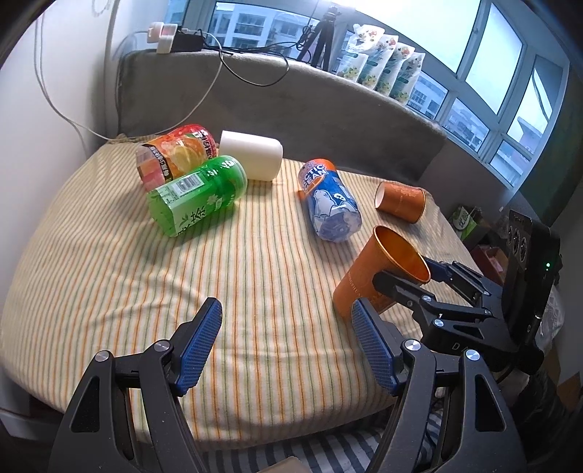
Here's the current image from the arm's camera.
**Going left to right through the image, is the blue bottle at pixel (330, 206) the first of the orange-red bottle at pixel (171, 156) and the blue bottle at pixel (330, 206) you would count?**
No.

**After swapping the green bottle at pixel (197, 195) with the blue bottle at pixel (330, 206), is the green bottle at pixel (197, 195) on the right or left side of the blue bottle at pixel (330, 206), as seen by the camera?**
Right.

